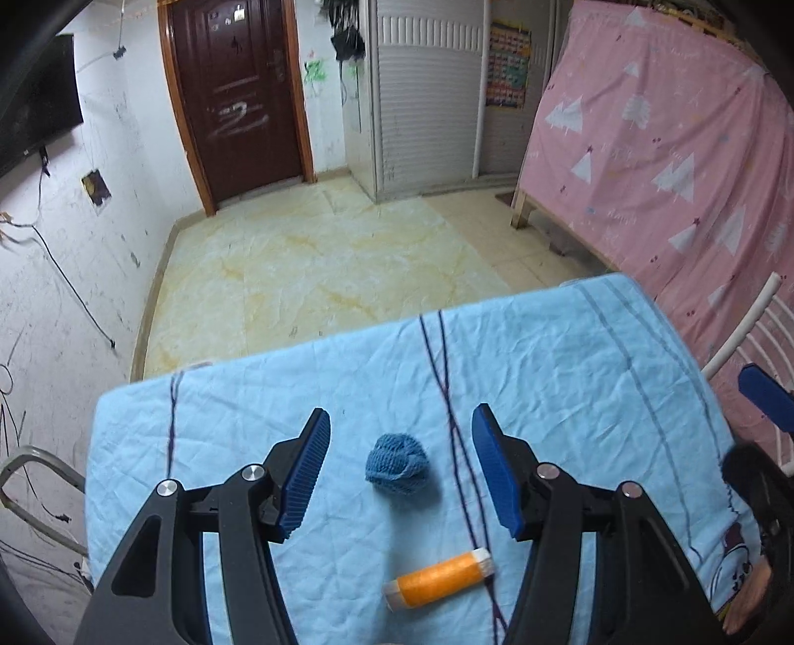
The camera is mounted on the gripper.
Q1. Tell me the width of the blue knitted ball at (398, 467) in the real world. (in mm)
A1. 32 mm

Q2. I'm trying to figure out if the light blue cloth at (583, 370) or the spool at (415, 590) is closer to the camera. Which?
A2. the spool

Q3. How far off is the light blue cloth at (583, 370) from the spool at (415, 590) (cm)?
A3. 19 cm

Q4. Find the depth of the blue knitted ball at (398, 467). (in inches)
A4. 6 in

